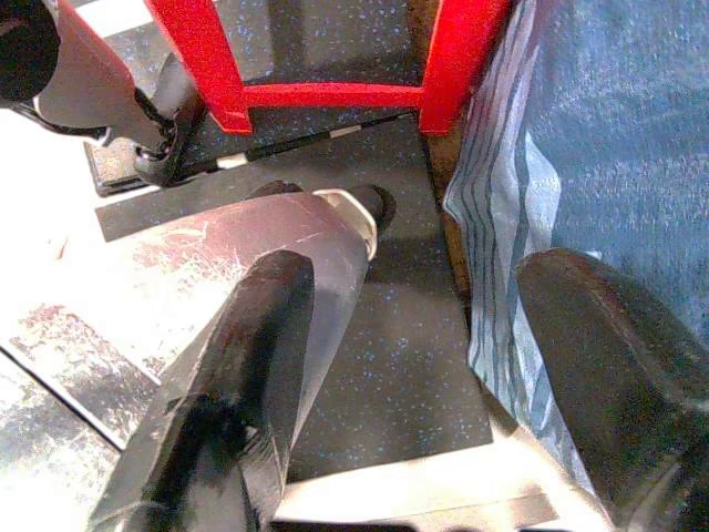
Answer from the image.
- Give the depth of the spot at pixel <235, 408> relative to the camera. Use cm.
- approximately 6.0 centimetres
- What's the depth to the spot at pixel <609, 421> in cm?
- approximately 7.0 centimetres
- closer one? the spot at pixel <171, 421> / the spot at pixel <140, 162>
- the spot at pixel <171, 421>
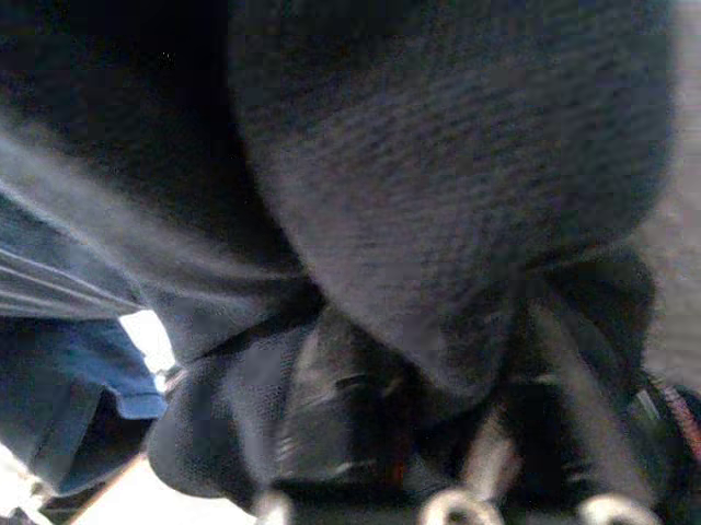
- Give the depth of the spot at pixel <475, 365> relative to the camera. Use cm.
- approximately 5.9 centimetres
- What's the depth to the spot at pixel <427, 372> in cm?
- approximately 6.1 centimetres
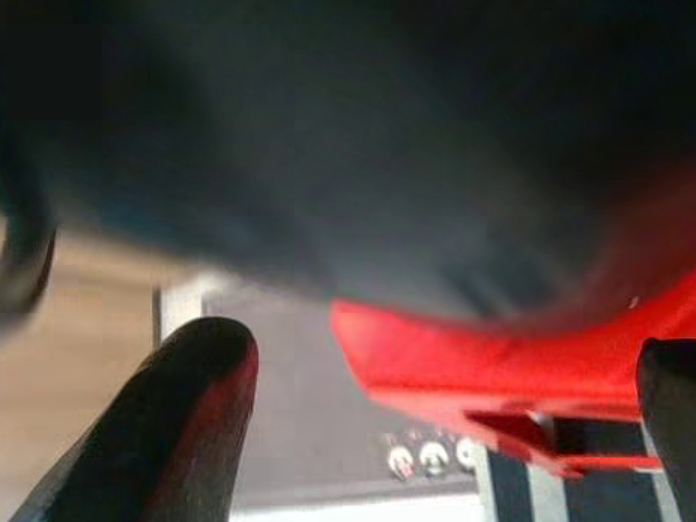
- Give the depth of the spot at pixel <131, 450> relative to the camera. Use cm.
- approximately 6.4 centimetres
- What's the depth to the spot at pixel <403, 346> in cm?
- approximately 32.8 centimetres
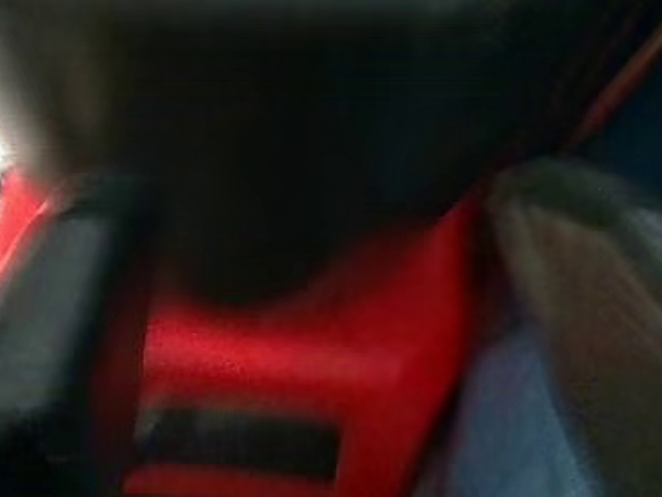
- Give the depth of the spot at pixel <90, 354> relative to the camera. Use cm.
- approximately 6.1 centimetres
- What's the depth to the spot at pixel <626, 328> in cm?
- approximately 7.4 centimetres
